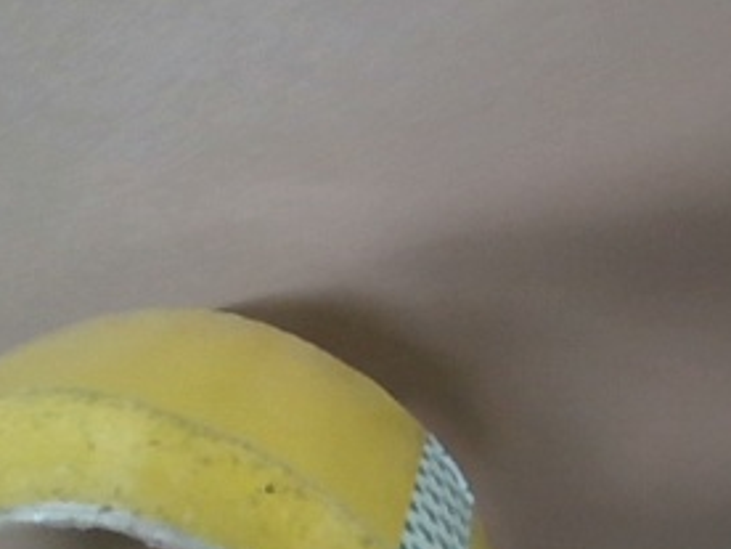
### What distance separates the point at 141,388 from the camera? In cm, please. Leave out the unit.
12.7

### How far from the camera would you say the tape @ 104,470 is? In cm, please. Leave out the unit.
12.2

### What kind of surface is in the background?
It is a plain, smooth-looking greyish-brown surface with soft shadows.

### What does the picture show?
It shows part of a yellow roll of what looks like tape, with a pale patterned strip on its outer side, against a plain greyish-brown surface.

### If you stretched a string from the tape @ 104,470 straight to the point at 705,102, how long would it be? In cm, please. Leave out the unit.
12.6

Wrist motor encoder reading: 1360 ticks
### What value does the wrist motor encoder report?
1360 ticks

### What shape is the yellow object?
Round, like a ring

